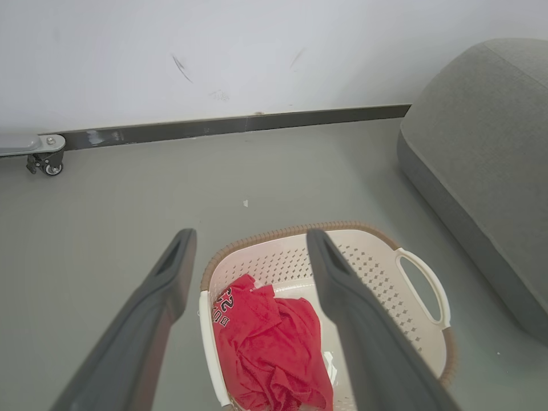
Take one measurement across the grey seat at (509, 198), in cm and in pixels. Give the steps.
True size ≈ 48.7 cm
Edges: (509, 39), (509, 311)
Apparent size = 311 − 39 = 272 px
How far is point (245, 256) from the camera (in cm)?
38.0
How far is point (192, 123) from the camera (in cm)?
67.5
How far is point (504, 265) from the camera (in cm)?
47.4
